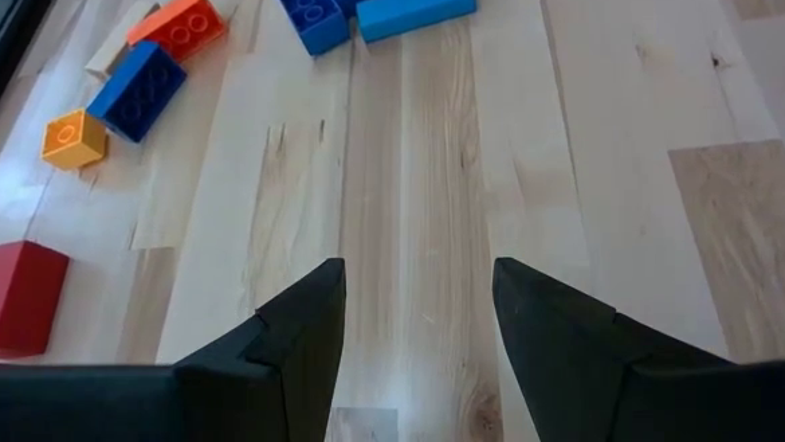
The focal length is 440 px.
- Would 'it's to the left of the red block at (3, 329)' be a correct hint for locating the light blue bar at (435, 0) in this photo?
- No
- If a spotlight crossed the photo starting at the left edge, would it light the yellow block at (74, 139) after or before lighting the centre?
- Before
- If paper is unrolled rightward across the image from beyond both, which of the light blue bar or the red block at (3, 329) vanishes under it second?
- The light blue bar
